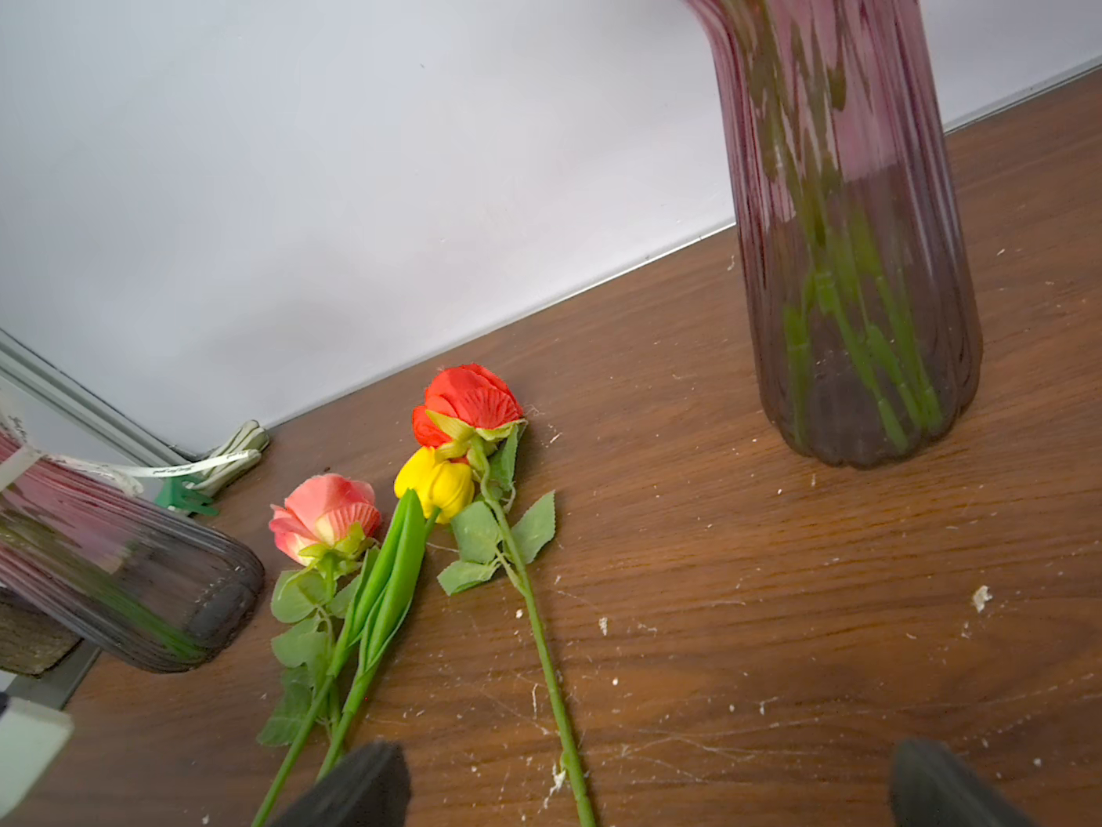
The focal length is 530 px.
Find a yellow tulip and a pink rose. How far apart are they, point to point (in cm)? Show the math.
Yellow tulip: pixel (442, 481), depth ~ 37.1 cm
Pink rose: pixel (327, 511), depth ~ 39.3 cm
Gap across the image ~ 9.5 cm
Depth gap = 39.3 - 37.1 = 2.2 cm
Total distance = sqrt(gap across the image**2 + depth gap**2) = sqrt(9.5**2 + 2.2**2) = 9.8 cm
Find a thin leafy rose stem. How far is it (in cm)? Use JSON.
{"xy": [510, 553], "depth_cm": 32.8}
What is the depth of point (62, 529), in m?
0.349
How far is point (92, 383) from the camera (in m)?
0.708
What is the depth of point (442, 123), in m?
0.455
